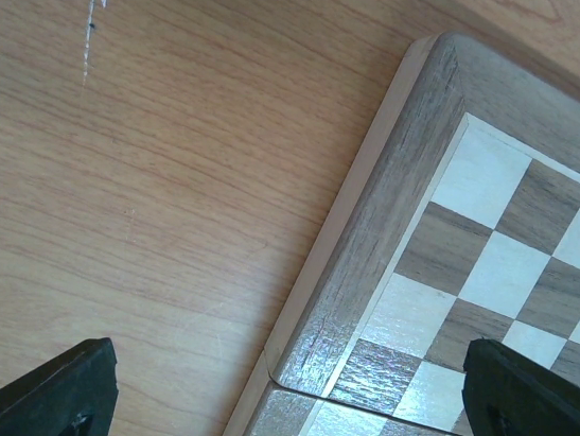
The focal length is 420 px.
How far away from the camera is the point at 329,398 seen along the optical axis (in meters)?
0.065

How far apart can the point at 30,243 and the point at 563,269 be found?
21.2 centimetres

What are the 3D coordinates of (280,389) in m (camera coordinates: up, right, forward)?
(-0.066, -0.004, 0.160)

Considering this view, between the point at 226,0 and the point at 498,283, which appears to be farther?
the point at 498,283

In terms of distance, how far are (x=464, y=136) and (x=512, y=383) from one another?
0.095m

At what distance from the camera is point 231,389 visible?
187 millimetres

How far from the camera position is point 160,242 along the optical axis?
0.536 feet

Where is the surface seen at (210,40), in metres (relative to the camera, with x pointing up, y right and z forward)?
(0.063, -0.028, 0.147)

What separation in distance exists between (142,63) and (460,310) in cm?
15.3

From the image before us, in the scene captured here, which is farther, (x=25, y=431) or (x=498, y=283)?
(x=498, y=283)

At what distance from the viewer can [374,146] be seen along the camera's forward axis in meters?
0.154

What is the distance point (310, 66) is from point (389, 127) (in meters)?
0.038

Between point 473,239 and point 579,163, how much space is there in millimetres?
50

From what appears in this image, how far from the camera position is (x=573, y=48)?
170 millimetres

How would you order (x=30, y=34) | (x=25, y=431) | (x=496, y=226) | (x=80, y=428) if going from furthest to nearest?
(x=496, y=226), (x=30, y=34), (x=80, y=428), (x=25, y=431)

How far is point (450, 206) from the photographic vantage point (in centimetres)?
15.3

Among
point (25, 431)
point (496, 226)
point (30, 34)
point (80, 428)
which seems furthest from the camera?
point (496, 226)

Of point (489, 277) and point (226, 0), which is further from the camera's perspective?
point (489, 277)

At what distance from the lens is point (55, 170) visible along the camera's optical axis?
150 millimetres

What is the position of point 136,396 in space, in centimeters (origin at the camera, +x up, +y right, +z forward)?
(-7.8, -6.7, 18.0)

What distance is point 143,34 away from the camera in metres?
0.143

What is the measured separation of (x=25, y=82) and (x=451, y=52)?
145 mm

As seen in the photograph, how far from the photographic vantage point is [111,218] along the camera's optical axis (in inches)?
6.21
